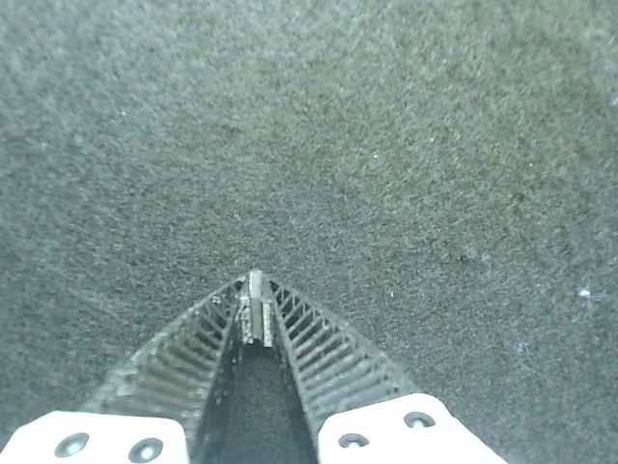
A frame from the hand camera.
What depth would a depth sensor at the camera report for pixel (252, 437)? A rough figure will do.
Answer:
~5 in.
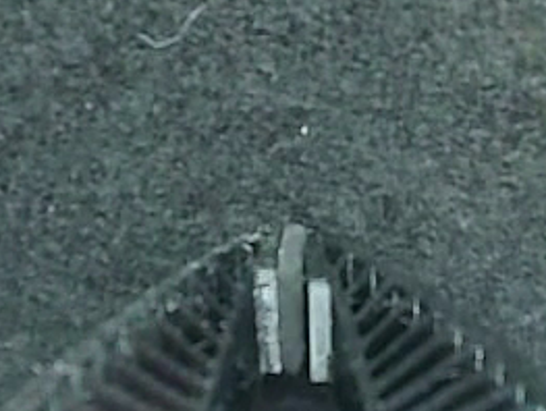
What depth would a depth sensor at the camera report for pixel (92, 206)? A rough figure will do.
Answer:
~5 in.
